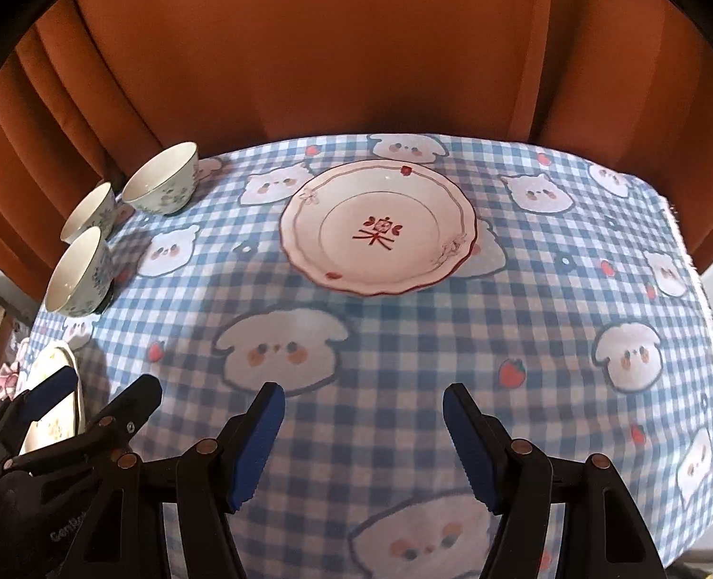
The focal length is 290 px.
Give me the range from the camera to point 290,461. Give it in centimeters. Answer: 18.3 cm
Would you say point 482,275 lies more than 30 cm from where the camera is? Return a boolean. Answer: False
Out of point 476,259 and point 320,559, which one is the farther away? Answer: Point 476,259
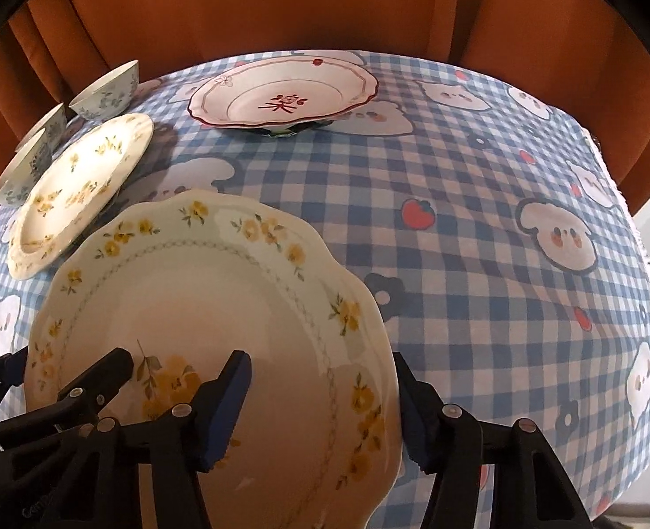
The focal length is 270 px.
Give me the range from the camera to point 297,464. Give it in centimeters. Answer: 9.4 cm
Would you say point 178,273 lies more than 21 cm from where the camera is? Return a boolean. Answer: False
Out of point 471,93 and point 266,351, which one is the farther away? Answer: Point 471,93
